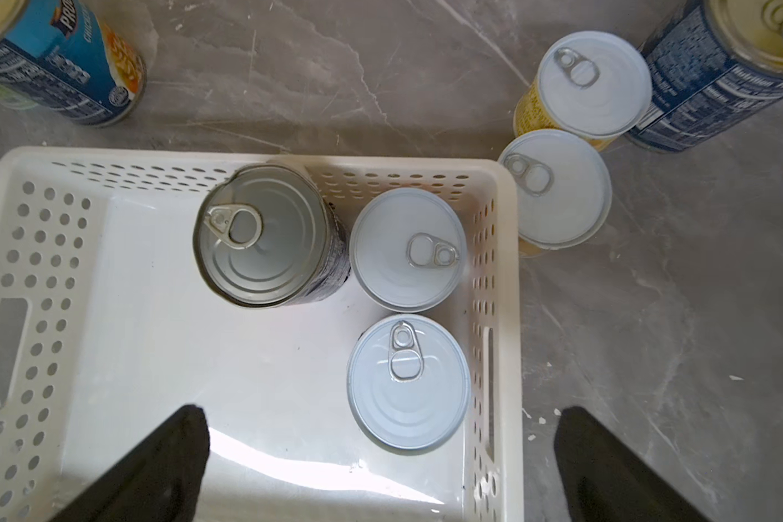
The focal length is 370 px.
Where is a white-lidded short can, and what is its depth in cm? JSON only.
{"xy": [409, 373], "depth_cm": 23.0}
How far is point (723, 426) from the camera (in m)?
0.268
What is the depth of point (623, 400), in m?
0.275
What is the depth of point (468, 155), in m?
0.319
